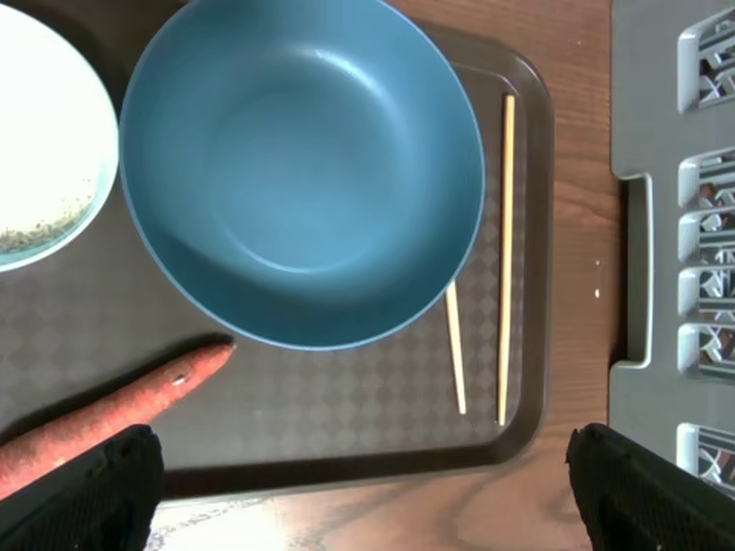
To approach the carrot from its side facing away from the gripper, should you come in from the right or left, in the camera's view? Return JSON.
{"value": "left"}
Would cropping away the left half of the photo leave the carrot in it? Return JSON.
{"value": "no"}
